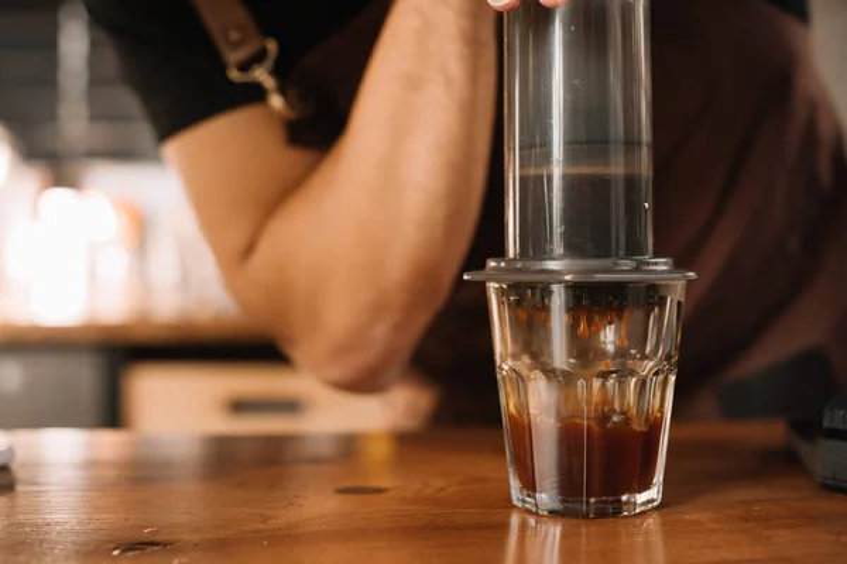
Could you tell me how long the gray plastic rim at pixel (582, 270) is in the real world? Answer in inches. Answer: about 4.0 in
Judging by the image, how wide do you think the metal strap buckle at pixel (266, 81) is? Answer in inches. Answer: about 1.0 in
what depth is the gray plastic rim at pixel (582, 270) at
Answer in inches. Answer: about 28.5 in
